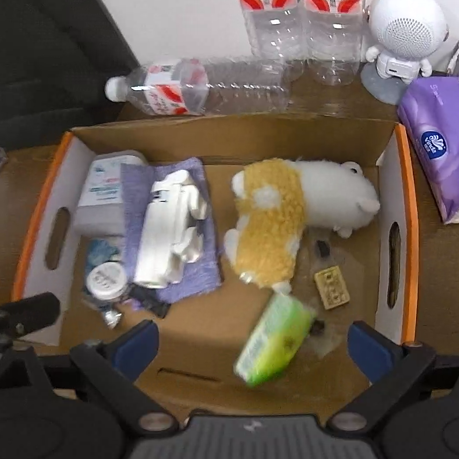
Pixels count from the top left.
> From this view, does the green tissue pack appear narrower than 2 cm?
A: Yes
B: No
B
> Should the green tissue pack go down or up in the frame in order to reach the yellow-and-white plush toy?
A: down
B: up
B
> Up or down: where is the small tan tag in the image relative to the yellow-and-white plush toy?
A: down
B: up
A
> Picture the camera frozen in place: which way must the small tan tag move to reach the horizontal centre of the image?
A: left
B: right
A
